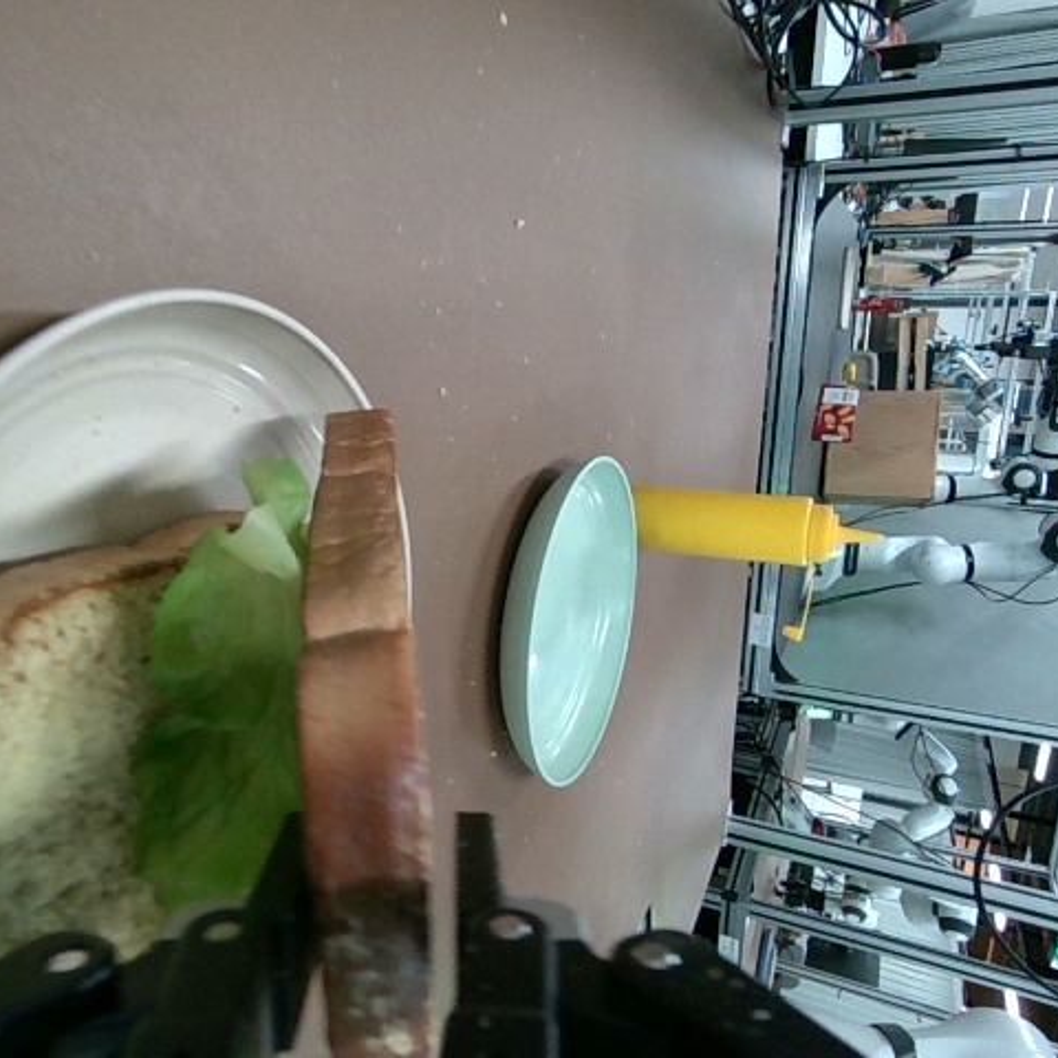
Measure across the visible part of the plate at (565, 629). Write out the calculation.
Real size ≈ 19.3 cm
Edges: (544, 779), (590, 461)
Apparent size = √((590 - 544)² + (779 - 461)²) = 321 px
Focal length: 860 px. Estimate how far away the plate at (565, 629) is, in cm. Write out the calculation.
Distance from the camera = focal length × real size / apparent size = 860 × 19.3 / 321 = 51.7 cm
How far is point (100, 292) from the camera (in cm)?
21.5
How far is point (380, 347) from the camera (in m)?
0.335
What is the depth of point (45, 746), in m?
0.167
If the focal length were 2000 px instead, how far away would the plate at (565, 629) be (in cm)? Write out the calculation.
Distance from the camera = focal length × real size / apparent size = 2000 × 19.3 / 321 = 120.2 cm
